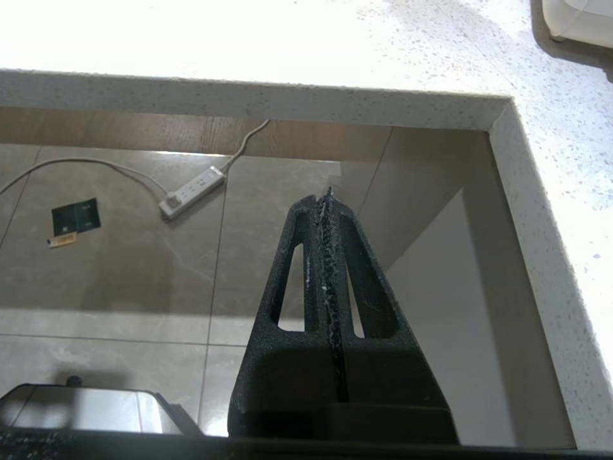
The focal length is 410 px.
From the camera's viewpoint, is the point at (593, 320) closer in than the point at (22, 59)? Reply YES or NO. YES
Tell me how far into the scene the tiled floor located at (125, 268) sits, measured from the camera. about 109.2 centimeters
Quick sanity check: the point at (75, 275) more than 200 centimeters out from the camera? Reply YES or NO. NO
How much further away from here is the point at (25, 134) than the point at (394, 260)? about 65.3 centimeters
Estimate the camera's range to the point at (168, 64). about 29.2 centimeters
What's the camera's distance to the point at (560, 407)? about 27.8 centimeters
